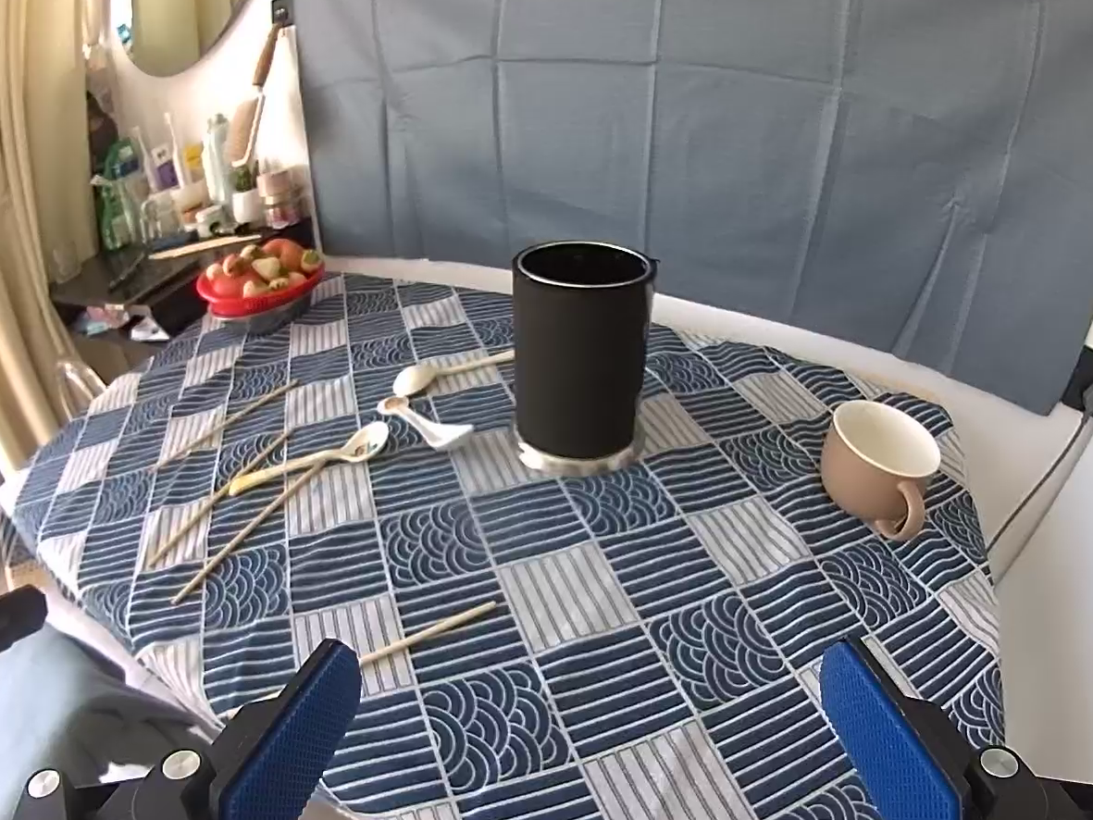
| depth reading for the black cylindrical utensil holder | 39.6cm |
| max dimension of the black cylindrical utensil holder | 19.1cm |
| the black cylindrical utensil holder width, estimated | 10.0cm |
